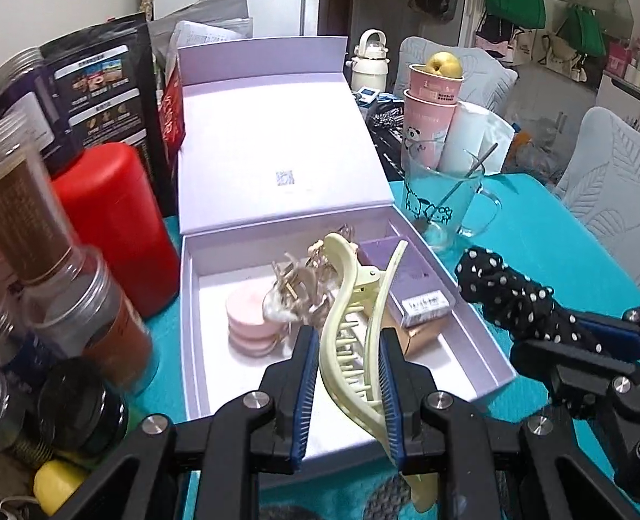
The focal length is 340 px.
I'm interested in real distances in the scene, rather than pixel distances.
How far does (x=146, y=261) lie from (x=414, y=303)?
22.9 cm

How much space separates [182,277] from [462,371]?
0.250 metres

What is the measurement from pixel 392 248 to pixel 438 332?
0.283 feet

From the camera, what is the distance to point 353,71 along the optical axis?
2.624 feet

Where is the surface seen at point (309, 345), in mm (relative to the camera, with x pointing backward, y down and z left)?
(-106, 28, 3)

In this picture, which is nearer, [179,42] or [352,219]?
[352,219]

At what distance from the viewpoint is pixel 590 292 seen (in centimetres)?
32.3

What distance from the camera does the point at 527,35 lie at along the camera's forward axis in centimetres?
143.9

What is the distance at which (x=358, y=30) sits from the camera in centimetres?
300.4

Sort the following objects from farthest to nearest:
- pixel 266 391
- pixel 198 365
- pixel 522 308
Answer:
pixel 198 365 > pixel 522 308 > pixel 266 391

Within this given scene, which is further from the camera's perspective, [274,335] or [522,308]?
[274,335]

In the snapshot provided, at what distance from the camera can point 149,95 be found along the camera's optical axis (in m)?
0.304

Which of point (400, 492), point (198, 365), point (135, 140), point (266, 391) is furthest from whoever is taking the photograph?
point (135, 140)

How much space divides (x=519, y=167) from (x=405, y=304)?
202.2 centimetres

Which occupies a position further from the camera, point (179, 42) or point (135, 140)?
point (179, 42)

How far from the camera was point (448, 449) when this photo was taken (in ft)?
0.200

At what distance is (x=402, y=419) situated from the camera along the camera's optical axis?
0.240 feet

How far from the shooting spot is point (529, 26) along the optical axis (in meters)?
1.290

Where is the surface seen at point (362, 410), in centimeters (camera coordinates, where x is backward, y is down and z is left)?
(-9.6, 4.7, -1.3)

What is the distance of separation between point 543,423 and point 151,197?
30.3 cm

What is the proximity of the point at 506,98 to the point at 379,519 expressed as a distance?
0.702 m

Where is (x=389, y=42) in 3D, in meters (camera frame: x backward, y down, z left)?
(-2.462, -1.929, -0.586)

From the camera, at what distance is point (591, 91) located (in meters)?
1.390
